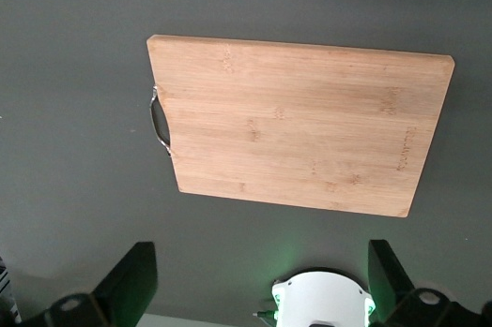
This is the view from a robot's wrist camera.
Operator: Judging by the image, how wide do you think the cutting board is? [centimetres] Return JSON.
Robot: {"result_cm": 32.4}
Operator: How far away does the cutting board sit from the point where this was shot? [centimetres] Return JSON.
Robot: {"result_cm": 44.0}
